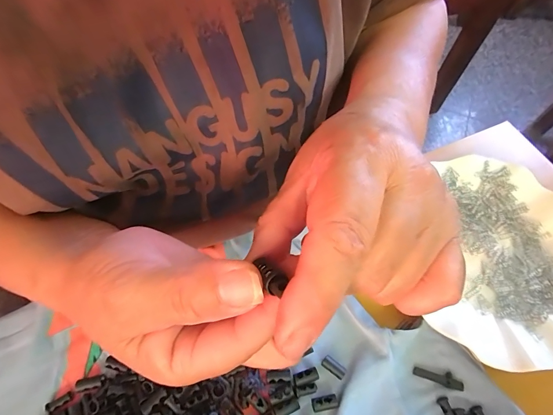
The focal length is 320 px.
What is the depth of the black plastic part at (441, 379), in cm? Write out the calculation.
Edge pixels: (413, 367), (464, 387)
True size: about 4.1 cm
Size in pixels = sqrt((464 - 413)^2 + (387 - 367)^2) = 55 px
Depth = focal length * true size / size in pixels = 320 * 4.1 / 55 = 23.9 cm
